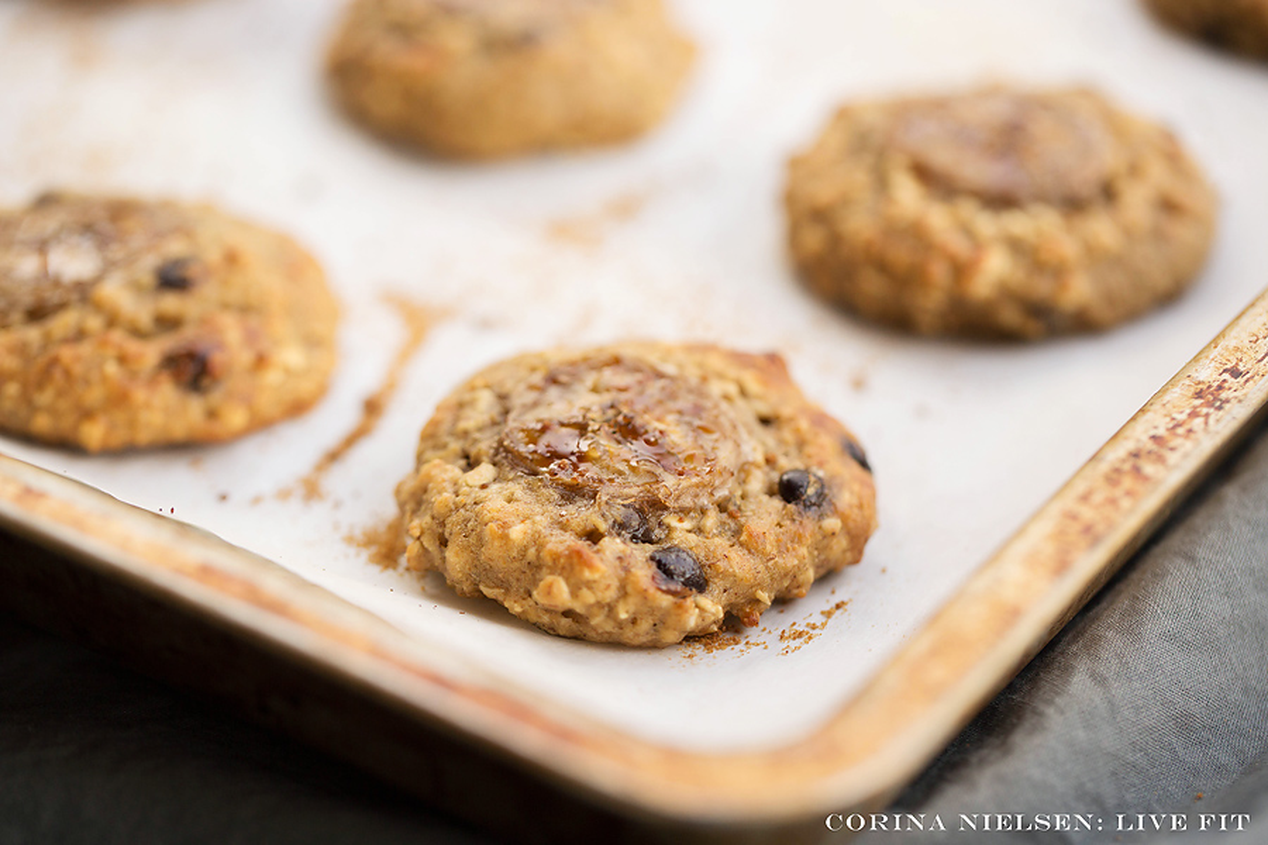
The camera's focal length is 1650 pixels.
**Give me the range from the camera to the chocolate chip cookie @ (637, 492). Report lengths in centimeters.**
23.3 cm.

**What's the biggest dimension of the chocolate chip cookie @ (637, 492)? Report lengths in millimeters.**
69 mm.

